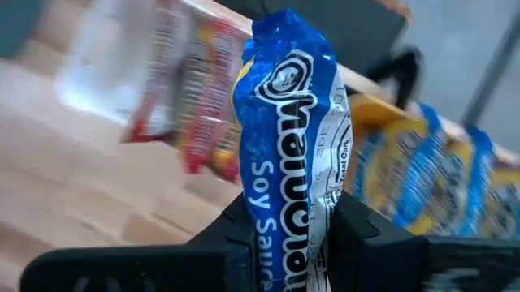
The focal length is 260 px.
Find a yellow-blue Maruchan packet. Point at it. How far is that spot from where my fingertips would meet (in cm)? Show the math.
Where the fingertips would meet: at (290, 191), depth ≈ 10.9 cm
Yellow-blue Maruchan packet: at (292, 138), depth ≈ 6.0 cm
Forward = object depth − fingertip depth = 6.0 − 10.9 = -4.9 cm
Right of the fingertips ≈ -0.4 cm
Down from the fingertips ≈ -2.0 cm
Distance = √(forward² + right² + down²) = √((-4.9)² + (-0.4)² + (-2.0)²) = 5.3 cm
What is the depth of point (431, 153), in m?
0.243
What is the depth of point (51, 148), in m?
0.329
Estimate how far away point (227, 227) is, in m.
0.066
